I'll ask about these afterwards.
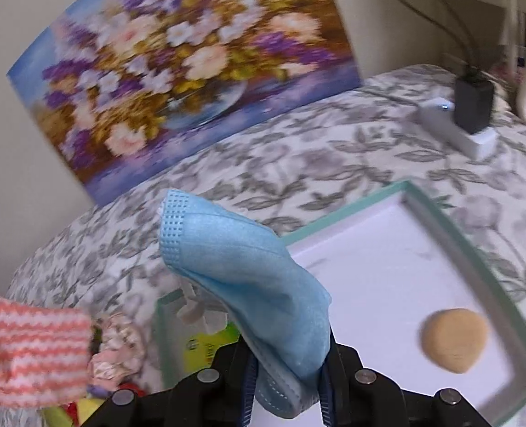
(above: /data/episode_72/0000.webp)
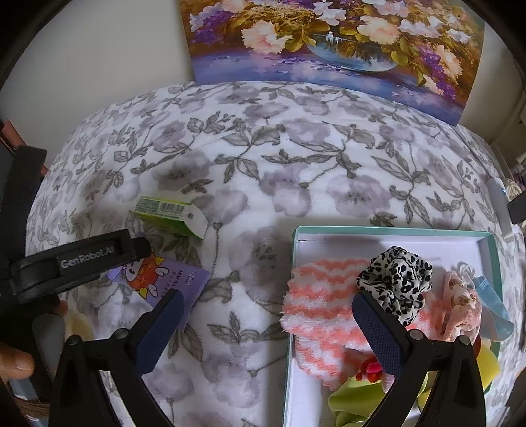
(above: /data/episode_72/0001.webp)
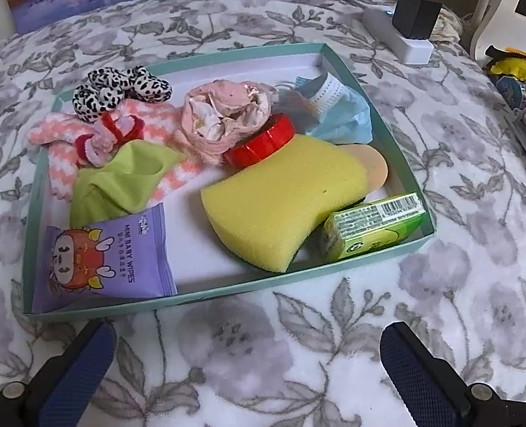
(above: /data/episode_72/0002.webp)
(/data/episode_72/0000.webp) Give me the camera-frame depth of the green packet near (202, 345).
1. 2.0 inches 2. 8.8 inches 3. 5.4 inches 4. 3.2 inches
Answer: 2. 8.8 inches
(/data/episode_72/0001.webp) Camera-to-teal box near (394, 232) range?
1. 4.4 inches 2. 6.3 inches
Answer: 2. 6.3 inches
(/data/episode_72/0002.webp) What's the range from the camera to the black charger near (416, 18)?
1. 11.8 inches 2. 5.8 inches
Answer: 1. 11.8 inches
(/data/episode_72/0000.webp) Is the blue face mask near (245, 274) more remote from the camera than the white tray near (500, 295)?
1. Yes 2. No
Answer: 2. No
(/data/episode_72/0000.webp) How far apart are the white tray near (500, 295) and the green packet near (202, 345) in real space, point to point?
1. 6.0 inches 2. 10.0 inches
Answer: 2. 10.0 inches
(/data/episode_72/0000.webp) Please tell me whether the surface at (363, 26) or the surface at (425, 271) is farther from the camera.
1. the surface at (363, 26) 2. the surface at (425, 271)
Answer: 1. the surface at (363, 26)
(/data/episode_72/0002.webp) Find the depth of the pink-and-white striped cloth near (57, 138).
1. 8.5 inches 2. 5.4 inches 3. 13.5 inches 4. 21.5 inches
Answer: 1. 8.5 inches
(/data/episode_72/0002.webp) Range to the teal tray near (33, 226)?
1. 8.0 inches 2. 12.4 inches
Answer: 1. 8.0 inches
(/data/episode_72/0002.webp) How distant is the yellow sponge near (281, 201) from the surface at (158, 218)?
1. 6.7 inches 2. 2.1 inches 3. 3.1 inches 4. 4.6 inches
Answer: 3. 3.1 inches
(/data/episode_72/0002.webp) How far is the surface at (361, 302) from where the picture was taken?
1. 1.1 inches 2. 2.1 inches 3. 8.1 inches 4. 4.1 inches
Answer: 3. 8.1 inches
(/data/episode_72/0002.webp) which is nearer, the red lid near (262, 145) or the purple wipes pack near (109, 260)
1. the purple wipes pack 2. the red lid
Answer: 1. the purple wipes pack
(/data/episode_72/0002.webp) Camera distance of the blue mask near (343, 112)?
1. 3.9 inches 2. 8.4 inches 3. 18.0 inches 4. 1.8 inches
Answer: 2. 8.4 inches
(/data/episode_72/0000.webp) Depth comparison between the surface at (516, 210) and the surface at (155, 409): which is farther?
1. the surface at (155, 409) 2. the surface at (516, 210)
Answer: 2. the surface at (516, 210)
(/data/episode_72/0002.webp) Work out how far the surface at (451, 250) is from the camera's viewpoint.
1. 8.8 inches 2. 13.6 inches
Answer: 1. 8.8 inches
